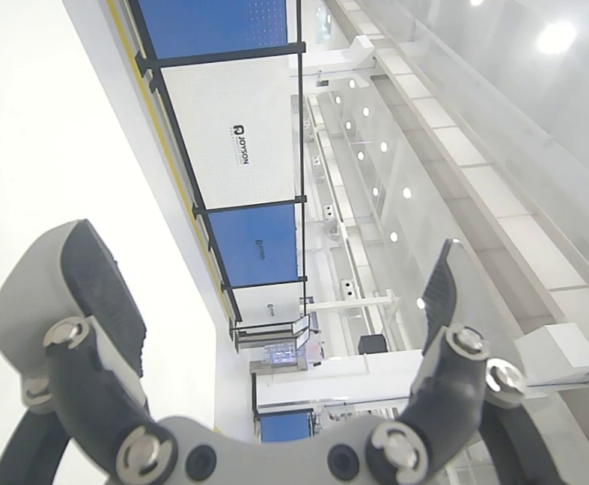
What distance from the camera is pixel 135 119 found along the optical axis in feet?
6.555

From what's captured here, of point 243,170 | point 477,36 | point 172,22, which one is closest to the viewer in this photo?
point 172,22

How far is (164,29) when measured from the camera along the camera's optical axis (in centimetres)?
202.6

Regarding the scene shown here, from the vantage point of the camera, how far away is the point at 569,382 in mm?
3483

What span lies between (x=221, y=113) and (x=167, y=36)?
22.83 inches

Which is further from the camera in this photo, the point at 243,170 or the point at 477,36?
the point at 477,36

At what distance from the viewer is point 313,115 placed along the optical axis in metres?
6.959

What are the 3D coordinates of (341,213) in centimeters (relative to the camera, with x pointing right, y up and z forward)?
(90.6, 57.0, 657.6)

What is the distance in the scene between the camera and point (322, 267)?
6.060 metres

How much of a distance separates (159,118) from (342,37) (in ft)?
18.306

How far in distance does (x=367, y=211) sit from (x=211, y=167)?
455.3 cm

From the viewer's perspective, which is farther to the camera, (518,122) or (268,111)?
(518,122)

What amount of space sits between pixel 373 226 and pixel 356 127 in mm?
2032

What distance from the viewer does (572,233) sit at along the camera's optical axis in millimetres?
3557

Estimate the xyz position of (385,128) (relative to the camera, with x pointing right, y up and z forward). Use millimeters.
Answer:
(1608, 2045, 6019)

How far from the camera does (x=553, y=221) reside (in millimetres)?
3714

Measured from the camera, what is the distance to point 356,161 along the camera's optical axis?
6963 mm

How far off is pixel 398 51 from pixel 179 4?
4.494 metres

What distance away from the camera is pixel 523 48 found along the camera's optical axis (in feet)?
11.530

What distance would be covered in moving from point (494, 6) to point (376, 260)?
12.973ft

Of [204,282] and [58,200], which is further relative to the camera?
[204,282]

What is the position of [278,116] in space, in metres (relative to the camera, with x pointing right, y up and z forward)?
(-0.109, 0.884, 2.308)

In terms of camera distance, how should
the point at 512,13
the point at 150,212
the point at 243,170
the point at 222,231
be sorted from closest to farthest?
1. the point at 150,212
2. the point at 243,170
3. the point at 222,231
4. the point at 512,13
